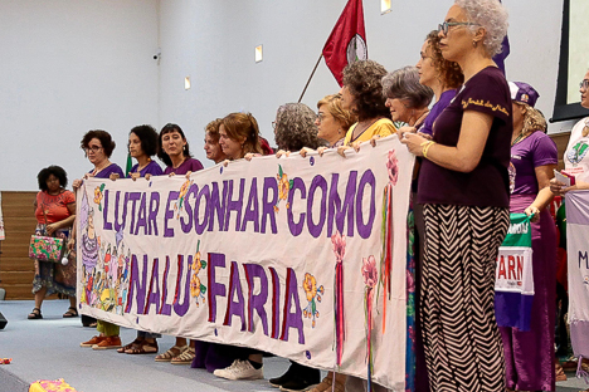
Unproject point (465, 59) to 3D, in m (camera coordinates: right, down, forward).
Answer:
(0.50, -0.40, 2.73)

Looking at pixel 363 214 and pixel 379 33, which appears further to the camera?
pixel 379 33

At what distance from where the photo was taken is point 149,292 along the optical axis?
16.4 feet

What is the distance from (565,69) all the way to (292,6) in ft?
14.3

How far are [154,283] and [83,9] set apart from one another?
9311mm

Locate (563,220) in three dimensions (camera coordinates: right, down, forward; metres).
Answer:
(1.44, 0.13, 5.00)

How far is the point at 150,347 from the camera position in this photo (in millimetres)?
5308

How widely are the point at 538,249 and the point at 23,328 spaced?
14.5ft

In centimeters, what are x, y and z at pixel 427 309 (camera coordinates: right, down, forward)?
(39, 34, 273)

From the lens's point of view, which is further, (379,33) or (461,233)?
(379,33)

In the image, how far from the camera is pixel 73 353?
206 inches

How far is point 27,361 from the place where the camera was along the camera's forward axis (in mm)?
4863

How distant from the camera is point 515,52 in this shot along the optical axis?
6682 mm

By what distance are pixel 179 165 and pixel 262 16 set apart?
5795 millimetres

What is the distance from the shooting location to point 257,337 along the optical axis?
4.02 meters

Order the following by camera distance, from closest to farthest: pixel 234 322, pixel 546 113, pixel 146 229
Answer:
pixel 234 322 → pixel 146 229 → pixel 546 113

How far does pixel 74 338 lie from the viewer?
241 inches

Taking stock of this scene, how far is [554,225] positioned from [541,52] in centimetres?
272

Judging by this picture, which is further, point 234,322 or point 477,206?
point 234,322

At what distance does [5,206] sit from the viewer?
1281 cm

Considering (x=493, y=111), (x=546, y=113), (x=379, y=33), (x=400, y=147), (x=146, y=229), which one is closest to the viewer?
(x=493, y=111)

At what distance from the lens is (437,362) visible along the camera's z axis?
2684mm

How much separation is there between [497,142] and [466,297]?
45 cm
